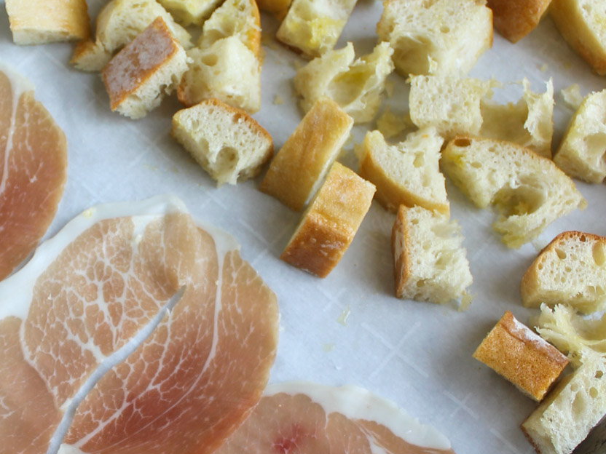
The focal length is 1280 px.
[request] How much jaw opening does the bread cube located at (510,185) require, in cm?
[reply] Close to 2.6 cm.
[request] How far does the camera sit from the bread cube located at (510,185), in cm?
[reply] It's roughly 38.7 cm from the lens.
